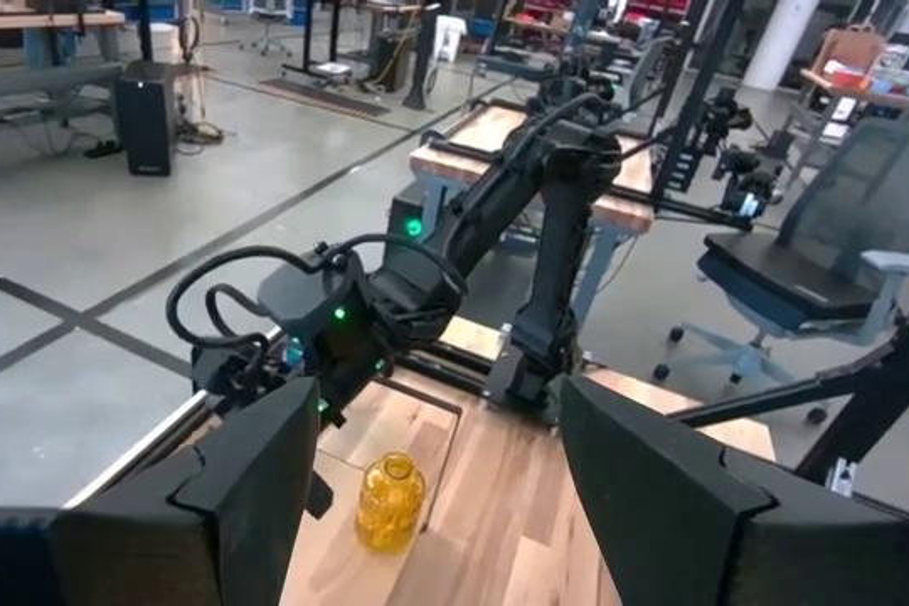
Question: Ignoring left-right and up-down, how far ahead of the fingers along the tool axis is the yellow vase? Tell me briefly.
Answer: 0.318 m from the fingertips.

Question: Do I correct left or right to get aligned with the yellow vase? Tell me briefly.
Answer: The answer is left.

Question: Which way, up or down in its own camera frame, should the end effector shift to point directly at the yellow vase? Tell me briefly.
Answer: Go down to aim at the yellow vase.

